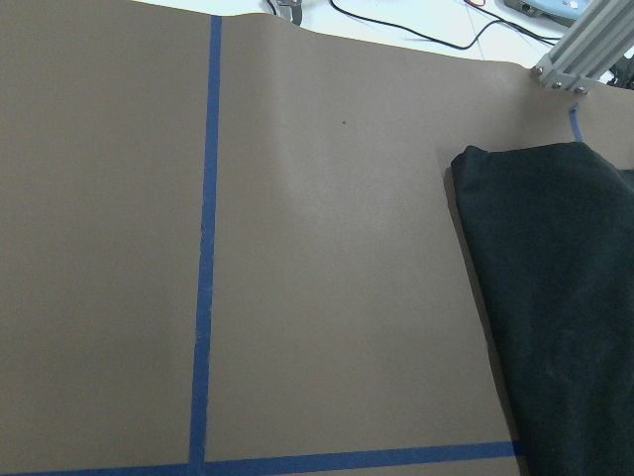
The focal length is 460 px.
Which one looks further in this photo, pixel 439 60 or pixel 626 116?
pixel 626 116

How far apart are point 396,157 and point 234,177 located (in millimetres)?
154

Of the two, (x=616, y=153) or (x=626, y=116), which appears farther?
(x=626, y=116)

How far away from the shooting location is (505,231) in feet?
1.363

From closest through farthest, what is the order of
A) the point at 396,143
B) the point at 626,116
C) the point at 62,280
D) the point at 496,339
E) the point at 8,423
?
the point at 8,423
the point at 62,280
the point at 496,339
the point at 396,143
the point at 626,116

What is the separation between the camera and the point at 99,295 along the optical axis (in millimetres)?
305

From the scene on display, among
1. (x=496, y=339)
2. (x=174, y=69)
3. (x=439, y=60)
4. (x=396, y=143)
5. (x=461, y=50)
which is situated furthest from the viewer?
(x=461, y=50)

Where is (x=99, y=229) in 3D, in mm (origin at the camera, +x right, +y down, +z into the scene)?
(-153, -8, 324)

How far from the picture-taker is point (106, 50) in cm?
39.7

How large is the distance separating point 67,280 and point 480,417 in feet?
0.998

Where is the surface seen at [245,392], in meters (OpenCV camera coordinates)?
(-0.047, 0.099, 0.301)

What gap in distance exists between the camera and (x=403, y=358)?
13.43 inches

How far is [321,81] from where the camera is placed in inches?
17.61

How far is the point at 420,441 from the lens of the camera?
0.317 m

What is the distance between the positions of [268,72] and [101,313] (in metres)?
0.263

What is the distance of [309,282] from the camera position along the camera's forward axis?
349 millimetres

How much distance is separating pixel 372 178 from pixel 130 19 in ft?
0.869

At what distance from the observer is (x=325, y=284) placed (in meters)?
0.351

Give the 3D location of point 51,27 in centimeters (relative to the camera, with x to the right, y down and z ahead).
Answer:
(-22.8, -18.3, 39.2)

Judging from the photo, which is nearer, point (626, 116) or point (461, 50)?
point (626, 116)

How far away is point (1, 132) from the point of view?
0.338 m

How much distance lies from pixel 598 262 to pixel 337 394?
10.32 inches

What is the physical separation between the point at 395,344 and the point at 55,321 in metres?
0.232
